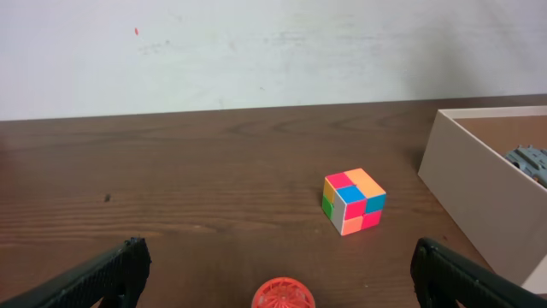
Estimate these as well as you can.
x, y, z in centimeters of the orange round toy relative to the camera (x right, y down, z forward)?
Answer:
(0.5, 11.5, 22.9)
